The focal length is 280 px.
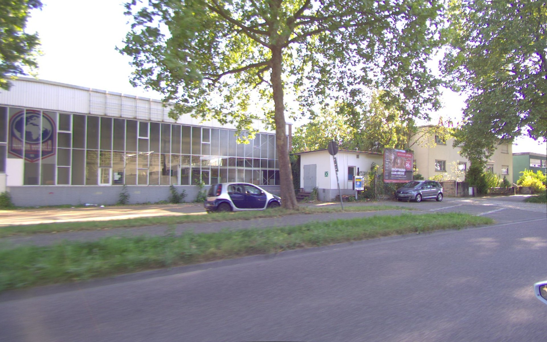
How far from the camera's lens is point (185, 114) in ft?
78.0

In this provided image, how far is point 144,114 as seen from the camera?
874 inches

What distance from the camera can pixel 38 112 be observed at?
1887 cm

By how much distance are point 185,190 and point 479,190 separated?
29959 millimetres

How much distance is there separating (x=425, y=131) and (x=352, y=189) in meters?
18.0

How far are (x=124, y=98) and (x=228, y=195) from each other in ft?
48.3

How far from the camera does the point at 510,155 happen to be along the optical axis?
49.9 metres

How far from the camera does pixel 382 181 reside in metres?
22.1

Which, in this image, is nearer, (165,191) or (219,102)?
(219,102)

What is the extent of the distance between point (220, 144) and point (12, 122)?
14.0 m

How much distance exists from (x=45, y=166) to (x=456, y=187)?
34510 millimetres

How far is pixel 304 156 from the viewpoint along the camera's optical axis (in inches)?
949

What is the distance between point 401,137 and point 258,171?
17.8 meters

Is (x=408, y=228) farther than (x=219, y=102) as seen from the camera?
No

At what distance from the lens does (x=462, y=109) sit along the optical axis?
82.7 feet

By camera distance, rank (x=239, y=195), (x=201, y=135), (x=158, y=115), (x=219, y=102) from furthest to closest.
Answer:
(x=201, y=135) > (x=158, y=115) > (x=219, y=102) > (x=239, y=195)

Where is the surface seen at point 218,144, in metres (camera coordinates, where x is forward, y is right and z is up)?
(25.26, -5.17, 2.47)

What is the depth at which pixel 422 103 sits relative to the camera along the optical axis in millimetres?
10694

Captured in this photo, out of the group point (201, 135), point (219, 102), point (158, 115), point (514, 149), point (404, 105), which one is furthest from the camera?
point (514, 149)

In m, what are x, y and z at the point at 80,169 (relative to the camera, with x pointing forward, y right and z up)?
(20.06, -13.95, 0.23)

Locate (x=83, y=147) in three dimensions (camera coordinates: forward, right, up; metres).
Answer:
(20.23, -13.82, 1.79)

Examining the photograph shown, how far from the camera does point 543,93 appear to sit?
19.2 meters

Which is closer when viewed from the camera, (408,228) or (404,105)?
(408,228)
